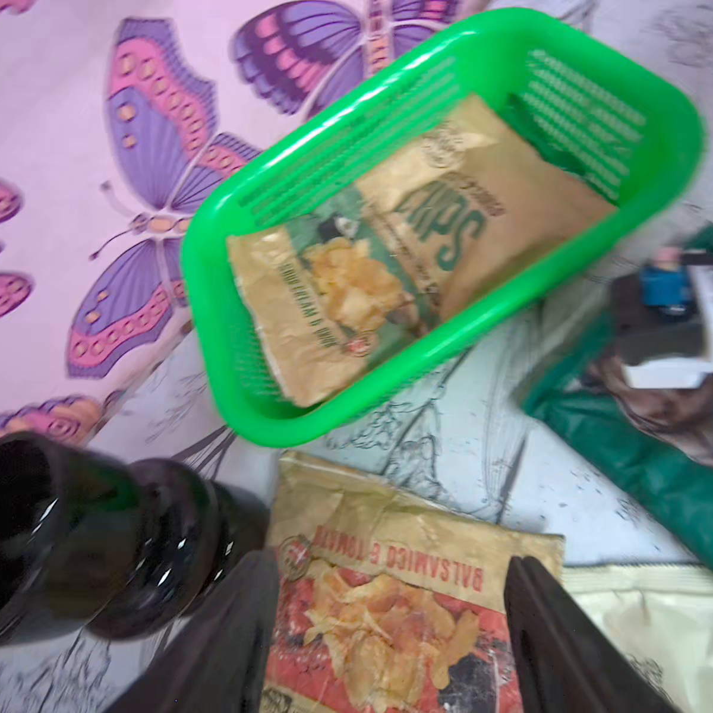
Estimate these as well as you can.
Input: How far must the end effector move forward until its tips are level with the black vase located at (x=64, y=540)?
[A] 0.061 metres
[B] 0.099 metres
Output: A
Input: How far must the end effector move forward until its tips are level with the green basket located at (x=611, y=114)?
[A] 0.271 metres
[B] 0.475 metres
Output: A
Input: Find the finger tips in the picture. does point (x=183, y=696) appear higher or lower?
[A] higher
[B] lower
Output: B
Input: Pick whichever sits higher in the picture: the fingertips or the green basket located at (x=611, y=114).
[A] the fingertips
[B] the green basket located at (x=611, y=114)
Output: B
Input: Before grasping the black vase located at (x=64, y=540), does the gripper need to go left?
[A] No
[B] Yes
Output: B
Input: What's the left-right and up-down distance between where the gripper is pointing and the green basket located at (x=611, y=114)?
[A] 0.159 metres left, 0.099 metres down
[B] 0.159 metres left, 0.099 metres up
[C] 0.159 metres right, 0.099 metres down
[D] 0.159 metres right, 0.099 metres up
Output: D
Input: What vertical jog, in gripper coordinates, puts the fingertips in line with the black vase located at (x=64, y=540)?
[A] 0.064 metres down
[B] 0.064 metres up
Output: A
